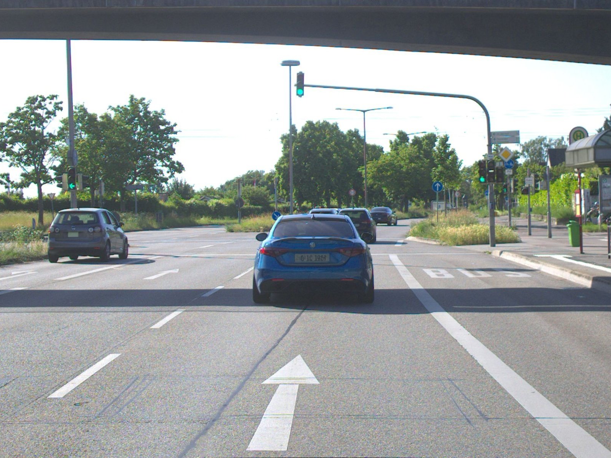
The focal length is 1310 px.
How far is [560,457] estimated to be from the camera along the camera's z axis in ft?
26.9

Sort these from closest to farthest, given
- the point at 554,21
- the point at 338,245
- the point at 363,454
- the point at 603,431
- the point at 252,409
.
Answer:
the point at 363,454, the point at 603,431, the point at 252,409, the point at 338,245, the point at 554,21

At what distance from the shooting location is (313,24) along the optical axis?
29246mm

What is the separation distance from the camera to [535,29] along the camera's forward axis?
29033 mm

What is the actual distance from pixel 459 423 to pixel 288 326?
7.45 meters

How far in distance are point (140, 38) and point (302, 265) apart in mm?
13021

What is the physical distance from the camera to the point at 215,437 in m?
8.98

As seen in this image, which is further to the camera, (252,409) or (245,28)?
(245,28)

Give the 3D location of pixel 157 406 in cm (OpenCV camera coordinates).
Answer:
(-116, 138, 1023)

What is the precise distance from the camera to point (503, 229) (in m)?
46.6

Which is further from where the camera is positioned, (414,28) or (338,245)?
(414,28)

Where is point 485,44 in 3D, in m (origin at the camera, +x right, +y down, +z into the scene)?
(4.02, -4.11, 29.22)

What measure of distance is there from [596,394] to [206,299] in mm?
11155

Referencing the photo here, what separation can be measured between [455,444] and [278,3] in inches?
802

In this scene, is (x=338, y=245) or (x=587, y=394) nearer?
(x=587, y=394)

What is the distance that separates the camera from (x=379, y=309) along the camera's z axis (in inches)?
750

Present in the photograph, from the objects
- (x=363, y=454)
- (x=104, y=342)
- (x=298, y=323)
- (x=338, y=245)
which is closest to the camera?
(x=363, y=454)

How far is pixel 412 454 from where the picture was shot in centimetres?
835

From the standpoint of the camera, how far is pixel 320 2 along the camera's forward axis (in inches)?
1099

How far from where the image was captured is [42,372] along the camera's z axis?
12.4 meters

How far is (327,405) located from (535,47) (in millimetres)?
20550

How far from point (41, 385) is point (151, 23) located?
1887cm

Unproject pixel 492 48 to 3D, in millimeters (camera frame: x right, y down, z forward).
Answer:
(4298, -4122, 30062)
